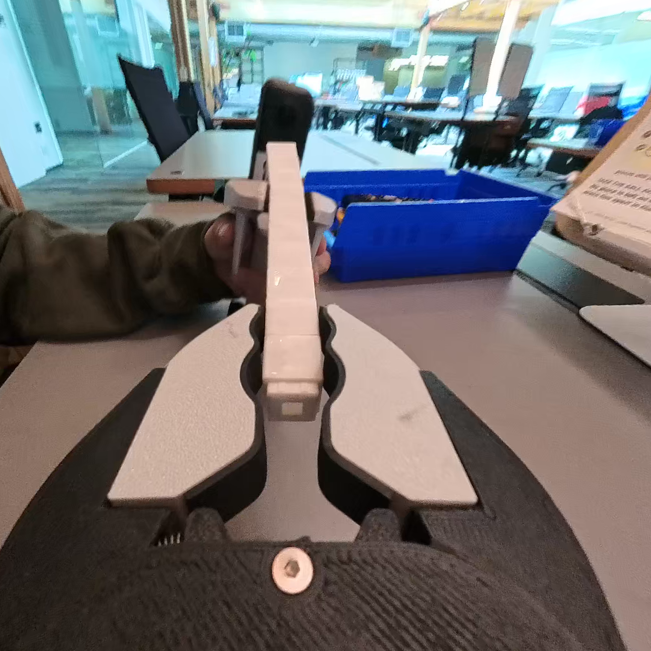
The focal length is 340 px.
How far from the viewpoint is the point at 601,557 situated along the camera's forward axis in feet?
0.660

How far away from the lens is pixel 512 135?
10.994 ft

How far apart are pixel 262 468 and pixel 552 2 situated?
304.84 inches

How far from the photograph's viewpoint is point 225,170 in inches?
33.06

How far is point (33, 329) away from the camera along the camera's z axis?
0.296m

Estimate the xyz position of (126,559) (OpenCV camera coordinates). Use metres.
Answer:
(-0.029, 0.035, 0.048)

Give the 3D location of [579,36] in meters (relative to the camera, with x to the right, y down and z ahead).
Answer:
(3.444, -3.984, 5.176)

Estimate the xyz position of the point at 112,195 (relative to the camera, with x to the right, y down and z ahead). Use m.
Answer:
(-2.230, -1.354, 3.391)

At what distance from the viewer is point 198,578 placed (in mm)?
47

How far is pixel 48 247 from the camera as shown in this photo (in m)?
0.301

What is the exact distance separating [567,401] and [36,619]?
13.86 inches

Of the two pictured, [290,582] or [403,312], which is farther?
[403,312]

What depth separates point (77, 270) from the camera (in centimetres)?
30.7

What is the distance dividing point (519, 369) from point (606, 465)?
0.326 feet

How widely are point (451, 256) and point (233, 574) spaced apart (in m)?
0.481

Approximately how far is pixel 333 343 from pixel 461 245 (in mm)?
418

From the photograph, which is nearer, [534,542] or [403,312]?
[534,542]

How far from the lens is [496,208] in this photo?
445 millimetres

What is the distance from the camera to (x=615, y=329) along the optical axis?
0.399m

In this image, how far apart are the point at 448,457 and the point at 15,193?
3.547ft
